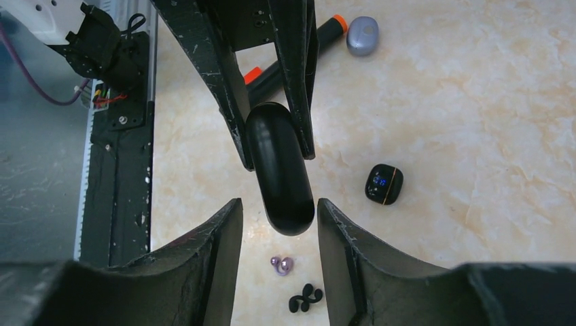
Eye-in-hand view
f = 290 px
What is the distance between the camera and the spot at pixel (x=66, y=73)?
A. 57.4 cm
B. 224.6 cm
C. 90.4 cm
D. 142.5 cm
A.
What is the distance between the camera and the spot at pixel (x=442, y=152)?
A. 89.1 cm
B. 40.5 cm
B.
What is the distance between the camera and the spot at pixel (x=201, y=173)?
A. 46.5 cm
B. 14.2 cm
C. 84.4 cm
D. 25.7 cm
A.
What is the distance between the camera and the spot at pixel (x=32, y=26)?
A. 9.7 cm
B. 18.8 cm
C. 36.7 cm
C.
